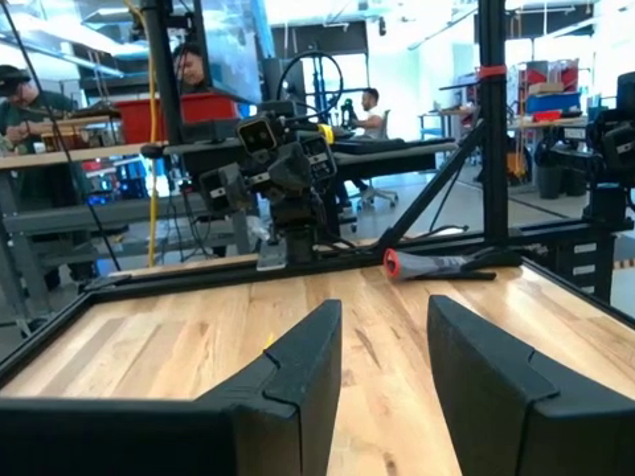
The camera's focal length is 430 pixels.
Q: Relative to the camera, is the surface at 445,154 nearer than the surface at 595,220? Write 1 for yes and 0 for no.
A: 0
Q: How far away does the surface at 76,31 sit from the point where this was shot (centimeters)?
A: Maybe 503.3 centimetres.
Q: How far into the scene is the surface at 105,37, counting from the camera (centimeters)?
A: Looks like 508.9 centimetres.
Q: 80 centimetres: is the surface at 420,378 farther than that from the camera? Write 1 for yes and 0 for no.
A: 0
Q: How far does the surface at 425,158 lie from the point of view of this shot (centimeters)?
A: The depth is 117.2 centimetres.
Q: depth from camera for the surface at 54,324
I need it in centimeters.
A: It's roughly 64.5 centimetres from the lens.
